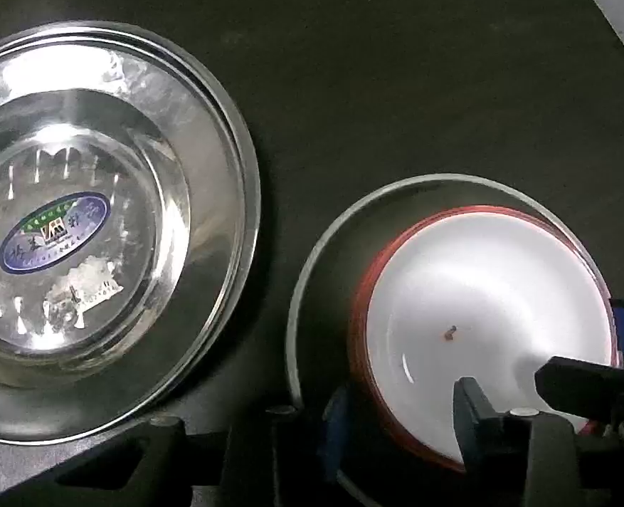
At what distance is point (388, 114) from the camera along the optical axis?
0.244 meters

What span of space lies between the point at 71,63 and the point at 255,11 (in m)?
0.099

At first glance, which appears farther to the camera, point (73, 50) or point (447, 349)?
point (73, 50)

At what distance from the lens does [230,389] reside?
0.634ft

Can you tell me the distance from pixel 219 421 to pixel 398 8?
0.740 feet

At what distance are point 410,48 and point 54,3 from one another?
190mm

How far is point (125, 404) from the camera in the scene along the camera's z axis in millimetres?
155

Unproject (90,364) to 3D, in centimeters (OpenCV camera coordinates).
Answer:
(-7.7, 3.7, 16.9)

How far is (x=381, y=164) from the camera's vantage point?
0.235 metres

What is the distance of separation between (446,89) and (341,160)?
7.4 cm

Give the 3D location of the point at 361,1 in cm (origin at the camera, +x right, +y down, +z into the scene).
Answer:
(2.2, -13.5, 26.4)

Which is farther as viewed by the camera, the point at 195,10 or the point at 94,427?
the point at 195,10

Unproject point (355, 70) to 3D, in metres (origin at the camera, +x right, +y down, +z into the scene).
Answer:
(0.019, -0.089, 0.248)

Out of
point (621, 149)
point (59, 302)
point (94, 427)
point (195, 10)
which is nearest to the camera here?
point (94, 427)

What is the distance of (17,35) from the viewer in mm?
185

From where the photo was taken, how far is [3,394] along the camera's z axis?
15.3cm

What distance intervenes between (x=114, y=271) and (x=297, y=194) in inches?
3.21

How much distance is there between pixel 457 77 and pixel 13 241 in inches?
8.83

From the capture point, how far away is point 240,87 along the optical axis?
0.764 feet

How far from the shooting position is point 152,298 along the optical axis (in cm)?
18.5

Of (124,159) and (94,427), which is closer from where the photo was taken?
(94,427)

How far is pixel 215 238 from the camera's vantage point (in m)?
0.186

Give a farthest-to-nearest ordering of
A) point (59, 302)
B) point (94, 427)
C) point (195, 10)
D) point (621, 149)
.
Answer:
point (621, 149)
point (195, 10)
point (59, 302)
point (94, 427)
